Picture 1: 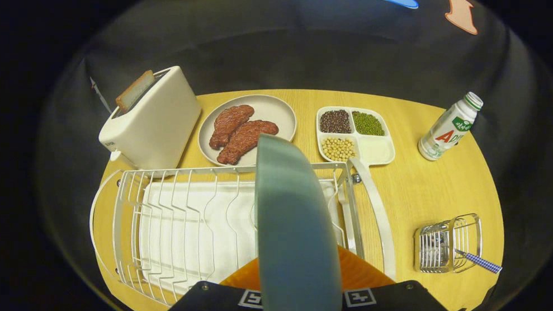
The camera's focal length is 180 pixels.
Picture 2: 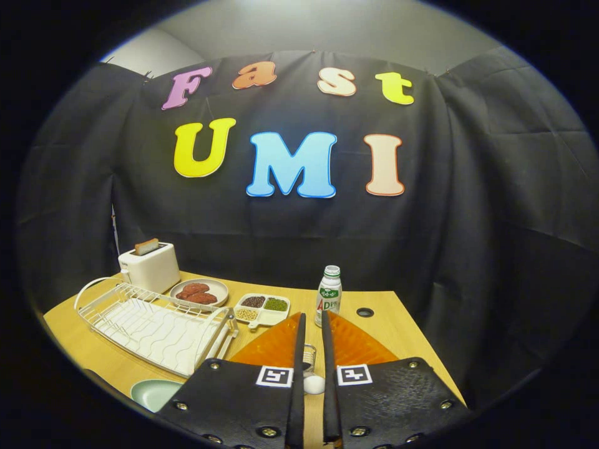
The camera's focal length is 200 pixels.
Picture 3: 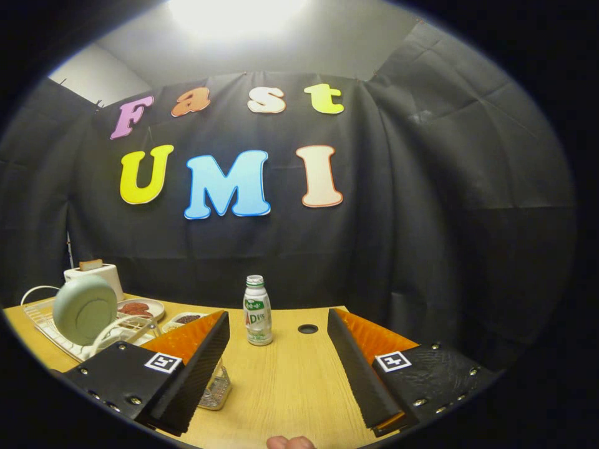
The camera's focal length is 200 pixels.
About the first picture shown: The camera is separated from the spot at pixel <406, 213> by 9.6 inches.
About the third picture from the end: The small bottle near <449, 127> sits 8.6 inches from the camera.
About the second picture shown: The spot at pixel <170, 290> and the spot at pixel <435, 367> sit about 32.6 inches from each other.
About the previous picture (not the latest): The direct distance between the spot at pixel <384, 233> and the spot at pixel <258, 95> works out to 34.7 inches.
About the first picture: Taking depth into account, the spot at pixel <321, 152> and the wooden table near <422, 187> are 8.7 inches apart.
